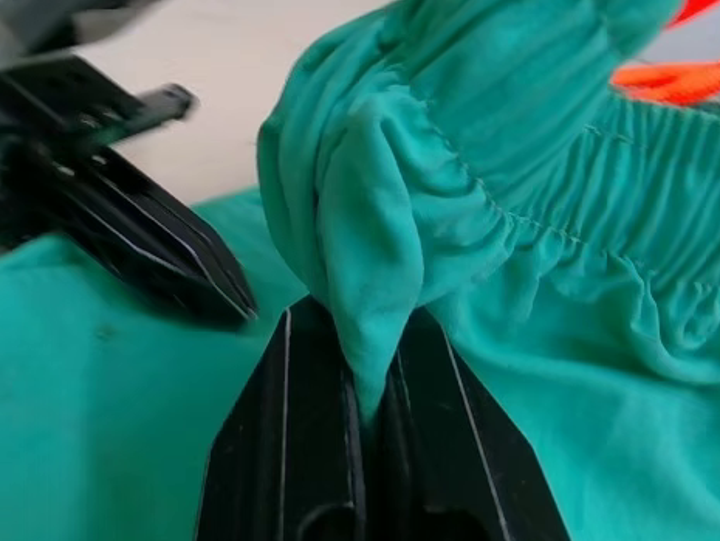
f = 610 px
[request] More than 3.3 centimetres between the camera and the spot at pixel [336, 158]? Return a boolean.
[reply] True
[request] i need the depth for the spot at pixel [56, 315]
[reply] Around 16.7 centimetres
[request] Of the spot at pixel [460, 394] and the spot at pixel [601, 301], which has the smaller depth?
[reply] The spot at pixel [460, 394]
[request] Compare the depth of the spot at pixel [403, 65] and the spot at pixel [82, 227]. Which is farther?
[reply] The spot at pixel [82, 227]
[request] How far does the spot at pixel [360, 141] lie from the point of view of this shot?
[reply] Around 6.9 centimetres
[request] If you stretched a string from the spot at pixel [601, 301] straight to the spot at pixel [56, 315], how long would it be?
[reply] Around 14.2 centimetres
